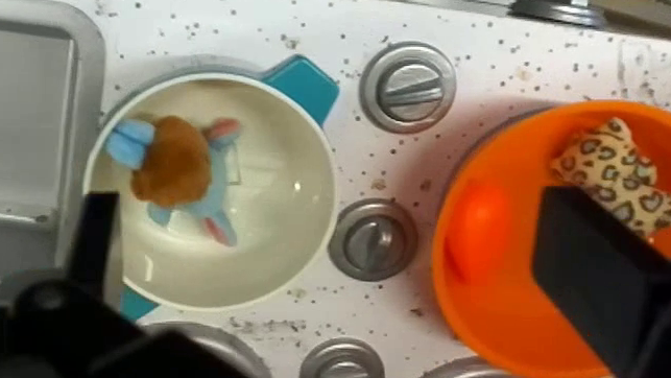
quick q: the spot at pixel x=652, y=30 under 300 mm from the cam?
No.

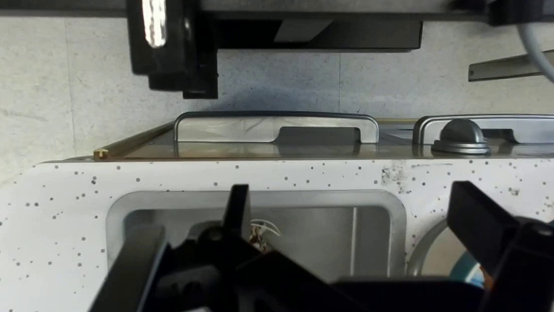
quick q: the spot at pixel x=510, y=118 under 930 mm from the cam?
Yes.

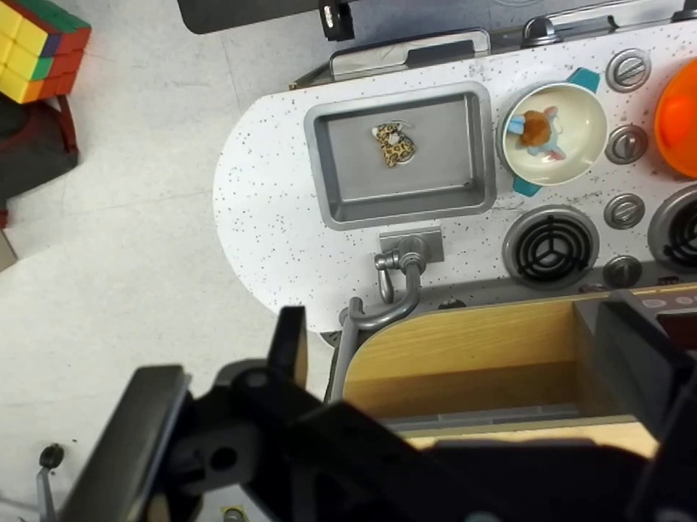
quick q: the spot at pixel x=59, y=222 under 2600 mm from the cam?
Yes.

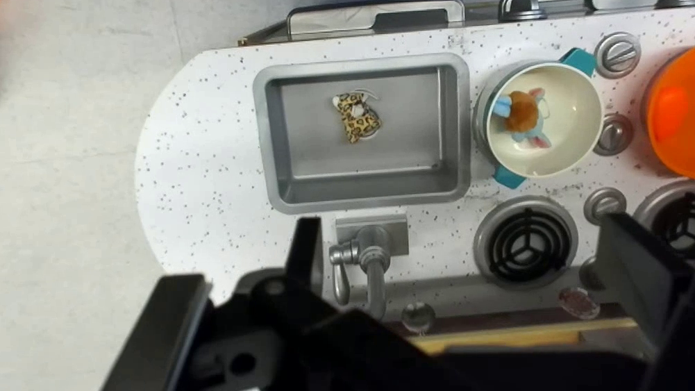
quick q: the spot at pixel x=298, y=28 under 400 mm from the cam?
No.

